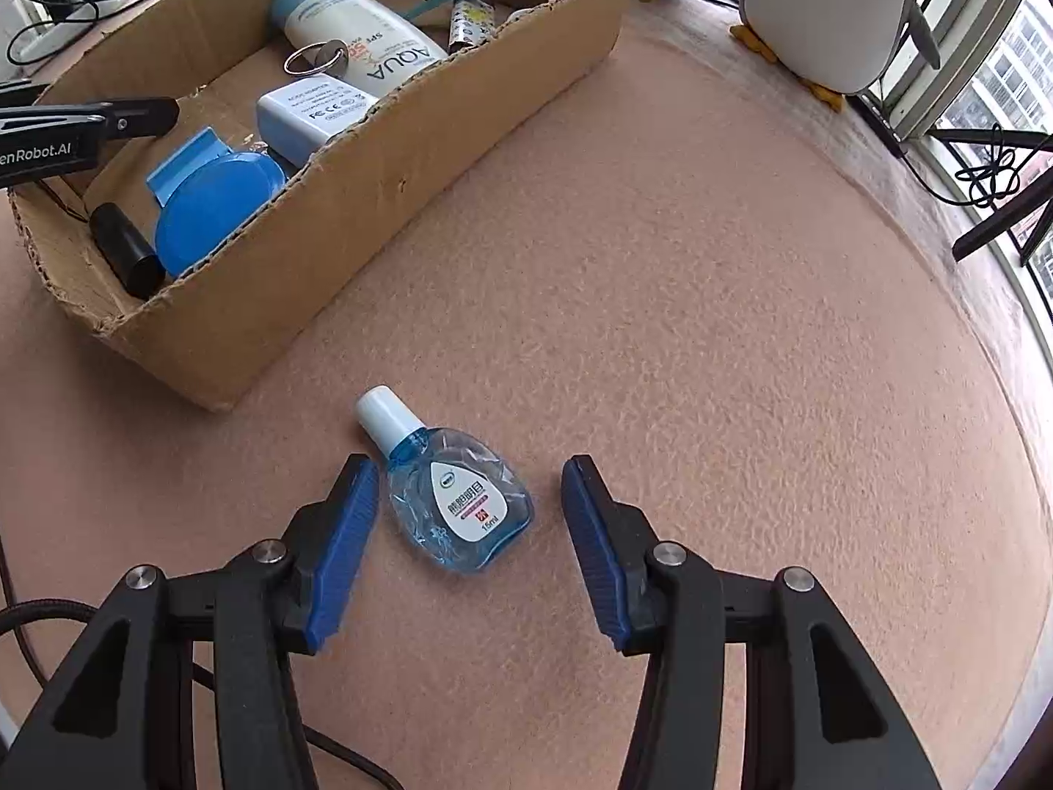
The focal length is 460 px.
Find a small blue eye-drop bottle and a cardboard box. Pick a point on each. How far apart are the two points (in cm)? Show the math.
Small blue eye-drop bottle: pixel (459, 499), depth ~ 10.7 cm
Cardboard box: pixel (215, 327), depth ~ 9.1 cm
Difference across the image ~ 6.9 cm
Depth difference = 10.7 - 9.1 = 1.6 cm
Straight-line distance = sqrt(difference across the image**2 + depth difference**2) = sqrt(6.9**2 + 1.6**2) = 7.1 cm
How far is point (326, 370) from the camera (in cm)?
13.5
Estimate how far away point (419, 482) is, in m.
0.110
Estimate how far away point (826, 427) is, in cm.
13.3
